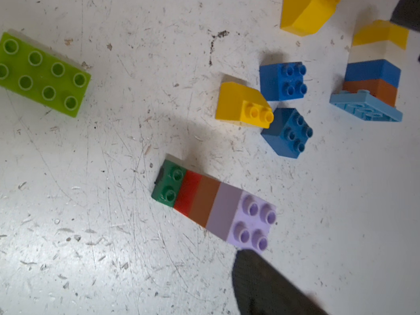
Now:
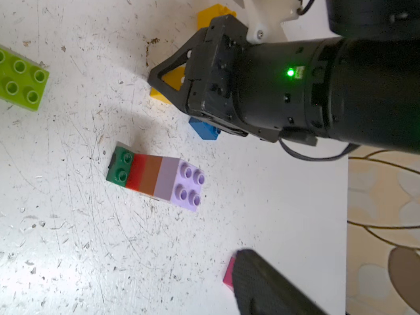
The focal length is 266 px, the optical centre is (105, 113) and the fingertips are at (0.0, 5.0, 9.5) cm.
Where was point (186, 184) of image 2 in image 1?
[250, 223]
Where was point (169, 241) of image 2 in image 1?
[225, 271]
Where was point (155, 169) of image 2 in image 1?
[210, 194]
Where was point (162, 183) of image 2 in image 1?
[218, 214]
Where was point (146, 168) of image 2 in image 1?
[200, 191]
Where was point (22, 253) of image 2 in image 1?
[55, 266]
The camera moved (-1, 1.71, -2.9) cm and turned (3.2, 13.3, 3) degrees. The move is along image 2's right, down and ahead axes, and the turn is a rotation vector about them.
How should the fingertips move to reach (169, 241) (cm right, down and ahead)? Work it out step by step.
Same point in image 1: (225, 271)
Lens distortion: small
Without the rotation = (225, 271) rotated by (-3.2, -13.3, -3) degrees = (167, 274)
Shift in y = 274 − 241 = 33 px
Pixels from centre = 274 − 113 = 161 px
Depth = (focal length × move down − pixels from centre × move ahead) ÷ shift = (266 × 1.71 − 161 × (-2.9)) ÷ 33 = (454.86 − (-466.9)) ÷ 33 = 921.76 ÷ 33 = 27.9 cm
Right of the camera ≈ 6.8 cm
Down from the camera ≈ 12.5 cm
From the fingertips = (right, down, depth) − fingertips = (6.8, 12.5, 27.9) − (0.0, 5.0, 9.5) = (6.8, 7.5, 18.4) cm
Between the fingers? no
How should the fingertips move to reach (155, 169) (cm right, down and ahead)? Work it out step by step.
Same point in image 1: (210, 194)
Lens distortion: small
Without the rotation = (210, 194) rotated by (-3.2, -13.3, -3) degrees = (149, 201)
Shift in y = 201 − 169 = 32 px
Pixels from centre = 201 − 113 = 88 px
Depth = (focal length × move down − pixels from centre × move ahead) ÷ shift = (266 × 1.71 − 88 × (-2.9)) ÷ 32 = (454.86 − (-255.2)) ÷ 32 = 710.06 ÷ 32 = 22.2 cm
Right of the camera ≈ 4.2 cm
Down from the camera ≈ 4.3 cm
From the fingertips = (right, down, depth) − fingertips = (4.2, 4.3, 22.2) − (0.0, 5.0, 9.5) = (4.2, -0.7, 12.7) cm
Between the fingers? no
